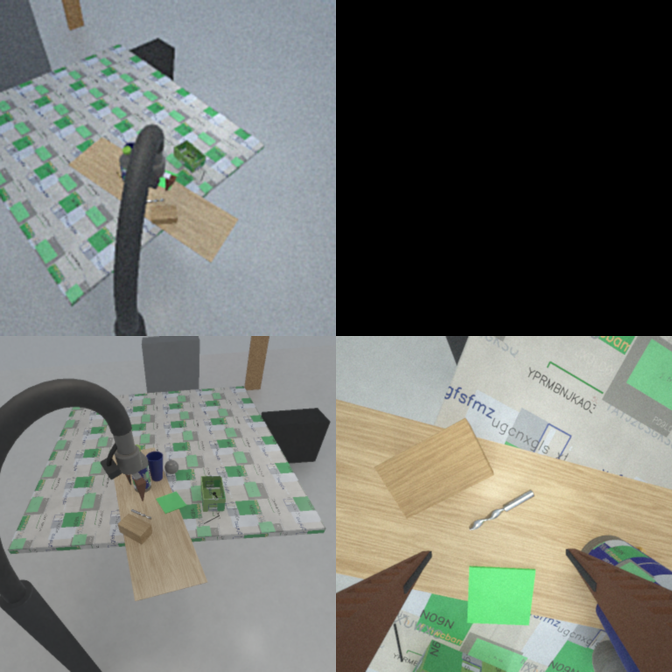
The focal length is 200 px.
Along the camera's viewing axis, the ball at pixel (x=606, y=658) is 0.255 meters out.
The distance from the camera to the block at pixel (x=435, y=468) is 0.175 meters.
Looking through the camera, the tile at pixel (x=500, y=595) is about 0.256 meters away.
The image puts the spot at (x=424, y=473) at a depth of 0.176 meters.
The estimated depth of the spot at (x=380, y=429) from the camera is 0.204 meters.
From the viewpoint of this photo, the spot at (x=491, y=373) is 0.201 meters away.
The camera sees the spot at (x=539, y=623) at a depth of 0.278 meters.
